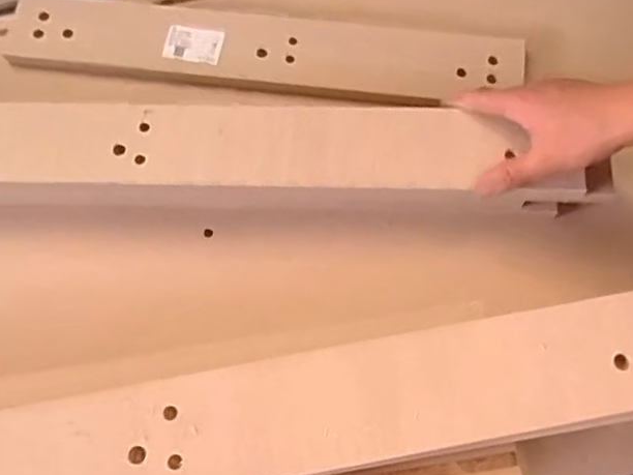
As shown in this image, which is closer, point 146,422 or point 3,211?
point 146,422

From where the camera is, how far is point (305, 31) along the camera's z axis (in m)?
0.66

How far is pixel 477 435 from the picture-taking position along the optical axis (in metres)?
0.41

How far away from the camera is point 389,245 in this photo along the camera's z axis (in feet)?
1.99

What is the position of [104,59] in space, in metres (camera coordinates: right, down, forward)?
(-0.217, -0.183, 0.671)

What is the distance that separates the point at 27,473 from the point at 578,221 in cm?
50.8

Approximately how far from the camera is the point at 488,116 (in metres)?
0.55

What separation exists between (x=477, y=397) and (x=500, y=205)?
237 mm

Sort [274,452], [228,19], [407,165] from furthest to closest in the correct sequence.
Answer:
[228,19], [407,165], [274,452]

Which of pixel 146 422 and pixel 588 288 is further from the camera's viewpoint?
pixel 588 288

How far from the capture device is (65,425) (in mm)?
432

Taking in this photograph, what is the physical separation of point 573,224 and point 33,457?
49.6 centimetres

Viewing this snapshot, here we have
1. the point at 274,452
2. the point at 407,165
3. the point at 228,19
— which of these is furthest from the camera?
the point at 228,19

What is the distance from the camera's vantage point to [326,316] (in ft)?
1.98

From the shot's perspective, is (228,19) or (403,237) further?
(228,19)

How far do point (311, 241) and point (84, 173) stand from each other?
21.3 centimetres

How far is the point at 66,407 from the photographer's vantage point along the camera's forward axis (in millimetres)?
435

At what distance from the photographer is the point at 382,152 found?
55.5cm

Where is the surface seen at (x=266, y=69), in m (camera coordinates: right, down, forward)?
(-0.050, -0.172, 0.656)

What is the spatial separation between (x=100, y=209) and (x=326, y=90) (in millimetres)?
255

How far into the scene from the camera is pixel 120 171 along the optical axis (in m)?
0.57

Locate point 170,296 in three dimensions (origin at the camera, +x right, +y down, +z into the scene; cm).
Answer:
(-13.9, 5.7, 61.1)

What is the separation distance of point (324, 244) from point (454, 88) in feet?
0.68
